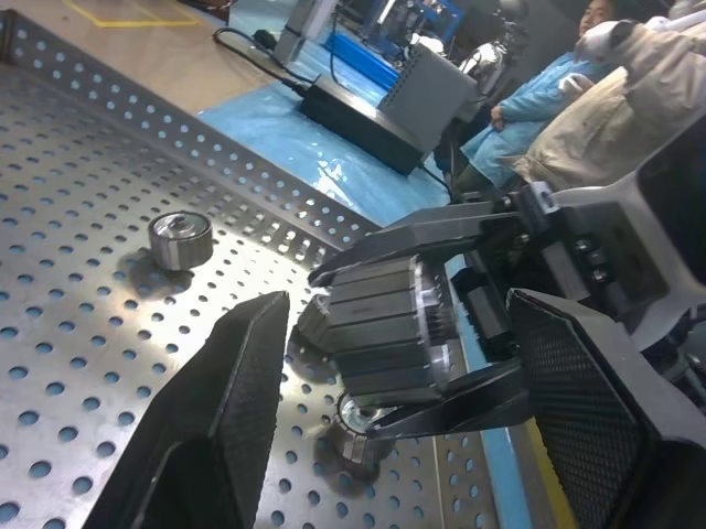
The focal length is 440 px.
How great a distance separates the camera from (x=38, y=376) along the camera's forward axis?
0.170 metres

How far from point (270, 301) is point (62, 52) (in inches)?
13.82

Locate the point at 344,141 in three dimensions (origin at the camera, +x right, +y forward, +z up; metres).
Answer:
(-0.011, 0.668, 0.194)

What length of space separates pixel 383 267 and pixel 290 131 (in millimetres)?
482

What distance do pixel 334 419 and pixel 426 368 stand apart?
122mm

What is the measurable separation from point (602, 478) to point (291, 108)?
652 millimetres

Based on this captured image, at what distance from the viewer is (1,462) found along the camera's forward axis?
0.143 metres

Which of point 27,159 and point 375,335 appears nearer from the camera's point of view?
point 375,335

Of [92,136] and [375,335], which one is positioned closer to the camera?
[375,335]

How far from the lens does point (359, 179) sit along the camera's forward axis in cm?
56.0

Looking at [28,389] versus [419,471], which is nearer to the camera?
[28,389]

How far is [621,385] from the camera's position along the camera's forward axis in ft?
0.213

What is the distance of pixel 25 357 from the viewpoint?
0.173 m

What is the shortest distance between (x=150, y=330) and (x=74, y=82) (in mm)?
244

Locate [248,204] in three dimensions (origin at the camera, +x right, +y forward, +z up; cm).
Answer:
(-8.6, 36.1, 5.2)

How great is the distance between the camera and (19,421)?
0.507 feet

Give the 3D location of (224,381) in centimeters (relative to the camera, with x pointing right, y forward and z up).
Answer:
(-2.0, 6.8, -1.8)

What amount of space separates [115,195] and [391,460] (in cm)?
23.7

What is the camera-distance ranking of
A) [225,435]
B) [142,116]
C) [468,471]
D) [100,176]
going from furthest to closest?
[142,116]
[100,176]
[468,471]
[225,435]

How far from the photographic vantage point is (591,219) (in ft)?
0.444

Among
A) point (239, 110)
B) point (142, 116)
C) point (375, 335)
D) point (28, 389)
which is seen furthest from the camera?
point (239, 110)

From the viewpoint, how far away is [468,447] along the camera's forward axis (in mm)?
259

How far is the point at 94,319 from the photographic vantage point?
0.204 meters
